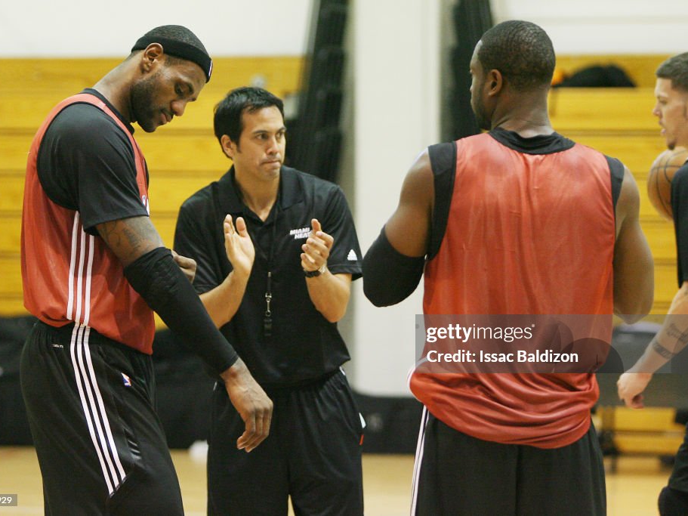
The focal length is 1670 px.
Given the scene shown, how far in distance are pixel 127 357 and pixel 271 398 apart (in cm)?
118

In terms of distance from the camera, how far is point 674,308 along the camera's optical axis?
585 cm

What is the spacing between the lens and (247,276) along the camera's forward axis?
5769 millimetres

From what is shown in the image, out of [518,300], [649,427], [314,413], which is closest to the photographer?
[518,300]

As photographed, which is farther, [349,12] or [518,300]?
[349,12]

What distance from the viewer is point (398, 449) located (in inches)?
525

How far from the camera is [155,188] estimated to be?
46.5 ft

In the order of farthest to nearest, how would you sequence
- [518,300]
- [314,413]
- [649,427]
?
[649,427], [314,413], [518,300]

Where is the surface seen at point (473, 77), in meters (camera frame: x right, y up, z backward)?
(0.35, 0.48, -4.48)

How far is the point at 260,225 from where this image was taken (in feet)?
20.0

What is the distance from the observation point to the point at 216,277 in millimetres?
6054

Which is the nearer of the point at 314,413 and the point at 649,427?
the point at 314,413

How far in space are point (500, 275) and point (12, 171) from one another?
35.9ft

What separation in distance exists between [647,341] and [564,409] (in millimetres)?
8121

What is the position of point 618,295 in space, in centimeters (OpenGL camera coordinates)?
(72, -10, -441)

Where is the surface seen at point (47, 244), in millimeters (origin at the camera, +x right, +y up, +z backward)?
(-816, 37, -4611)

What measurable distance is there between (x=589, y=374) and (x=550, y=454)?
291mm

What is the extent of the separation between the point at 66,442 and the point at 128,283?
19.1 inches

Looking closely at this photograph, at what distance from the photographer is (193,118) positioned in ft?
46.2

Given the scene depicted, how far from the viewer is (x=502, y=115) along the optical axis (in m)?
4.37

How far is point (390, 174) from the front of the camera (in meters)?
13.4

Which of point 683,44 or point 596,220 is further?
point 683,44

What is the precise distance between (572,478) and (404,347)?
9471mm
